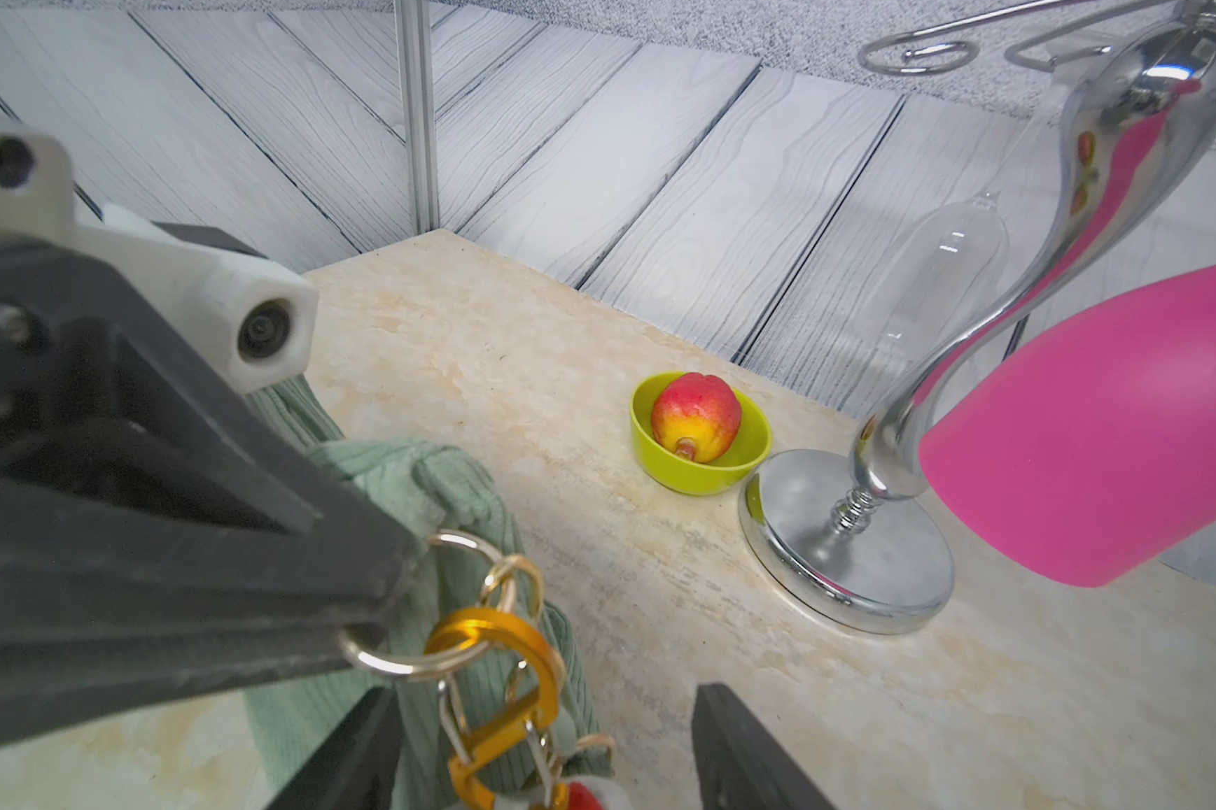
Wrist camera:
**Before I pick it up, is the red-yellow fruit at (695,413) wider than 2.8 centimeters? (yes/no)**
Yes.

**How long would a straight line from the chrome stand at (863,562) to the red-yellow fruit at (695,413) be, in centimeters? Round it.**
14 centimeters.

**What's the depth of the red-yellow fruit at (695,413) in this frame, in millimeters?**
346 millimeters.

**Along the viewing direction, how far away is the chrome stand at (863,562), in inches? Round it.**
12 inches.

